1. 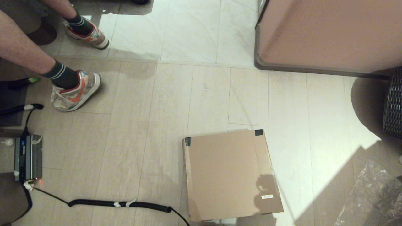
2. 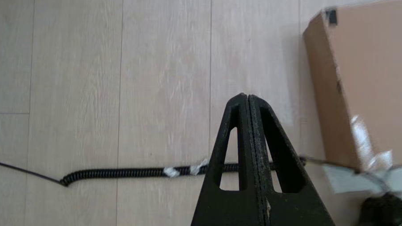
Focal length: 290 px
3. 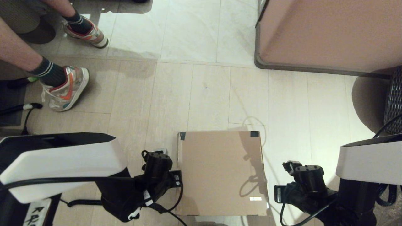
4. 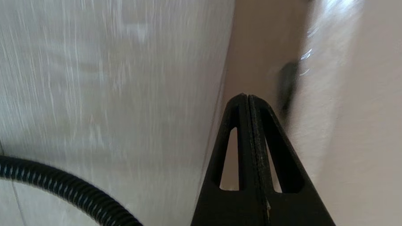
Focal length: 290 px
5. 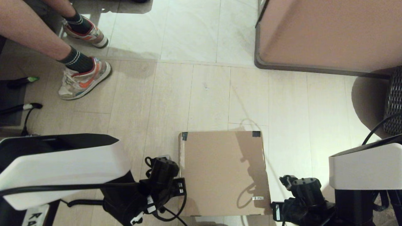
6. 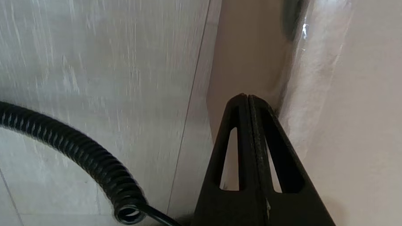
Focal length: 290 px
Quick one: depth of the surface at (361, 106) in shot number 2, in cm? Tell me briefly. Around 46.6 centimeters.
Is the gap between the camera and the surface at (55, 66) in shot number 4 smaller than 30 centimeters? Yes
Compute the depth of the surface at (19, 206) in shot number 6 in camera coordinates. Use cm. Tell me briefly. The depth is 37.2 centimeters.
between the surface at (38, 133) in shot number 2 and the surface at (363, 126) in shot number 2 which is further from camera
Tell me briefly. The surface at (38, 133) in shot number 2 is further.
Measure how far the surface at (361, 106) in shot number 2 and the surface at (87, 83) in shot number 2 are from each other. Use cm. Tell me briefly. Roughly 53.6 centimeters in a straight line.
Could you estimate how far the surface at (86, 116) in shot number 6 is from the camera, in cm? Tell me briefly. It's about 29.8 centimeters away.
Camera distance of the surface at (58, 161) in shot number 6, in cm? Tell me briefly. About 33.5 centimeters from the camera.
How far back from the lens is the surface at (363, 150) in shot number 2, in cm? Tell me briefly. 46.0 centimeters from the camera.
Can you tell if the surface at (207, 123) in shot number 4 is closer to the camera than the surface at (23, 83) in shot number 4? No
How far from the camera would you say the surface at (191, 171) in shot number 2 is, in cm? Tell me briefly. Maybe 59.8 centimeters.
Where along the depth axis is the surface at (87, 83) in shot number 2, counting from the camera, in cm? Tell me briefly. Close to 62.9 centimeters.
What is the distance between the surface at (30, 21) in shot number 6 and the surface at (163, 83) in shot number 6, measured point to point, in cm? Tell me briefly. The distance is about 11.8 centimeters.
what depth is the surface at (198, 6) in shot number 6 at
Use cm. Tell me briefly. It's about 24.7 centimeters away.
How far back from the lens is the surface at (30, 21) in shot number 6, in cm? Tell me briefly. The camera is 23.6 centimeters from the surface at (30, 21) in shot number 6.
